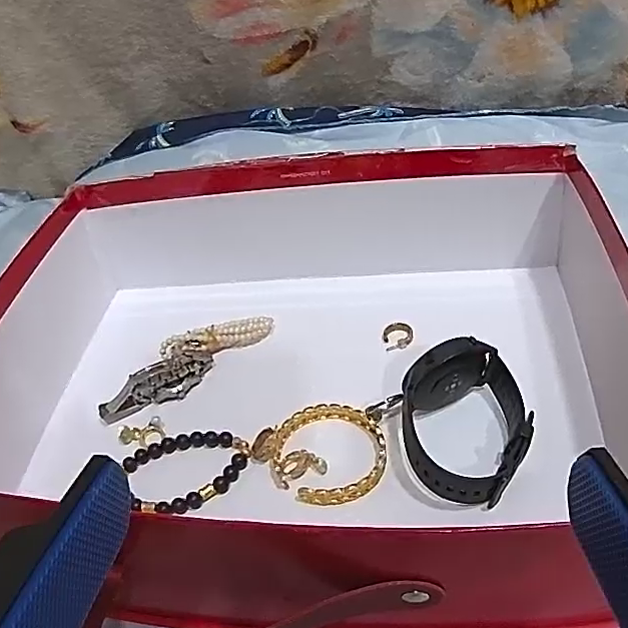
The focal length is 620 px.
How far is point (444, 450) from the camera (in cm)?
30.3
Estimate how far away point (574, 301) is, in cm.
36.1
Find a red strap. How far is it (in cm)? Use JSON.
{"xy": [395, 595], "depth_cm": 19.6}
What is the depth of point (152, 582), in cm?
21.6
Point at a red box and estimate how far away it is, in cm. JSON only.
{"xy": [500, 246], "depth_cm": 39.6}
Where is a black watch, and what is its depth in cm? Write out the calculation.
Location: (461, 365)
Edges: (425, 354), (501, 495)
Span in the image = √((501 − 425)² + (495 − 354)²) = 160 px
True span ≈ 7.6 cm
Distance = focal length × true span / span in the image = 620 × 7.6 / 160 = 29.4 cm
